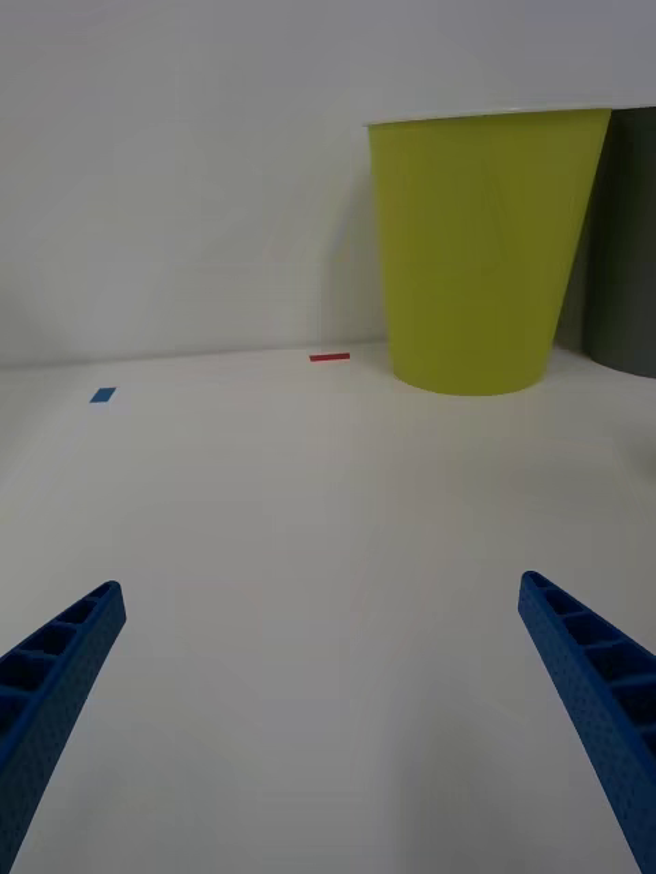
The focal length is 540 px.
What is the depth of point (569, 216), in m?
0.43
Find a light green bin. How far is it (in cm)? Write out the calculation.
Pixel: (481, 254)
Edge pixels: (488, 115), (510, 392)
Size in the image = sqrt((510 - 488)**2 + (392 - 115)**2) = 278 px
Real size ~ 23.5 cm
Distance = focal length * real size / size in the image = 540 * 23.5 / 278 = 45.6 cm
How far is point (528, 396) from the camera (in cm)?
50.0
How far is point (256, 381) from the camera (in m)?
0.57
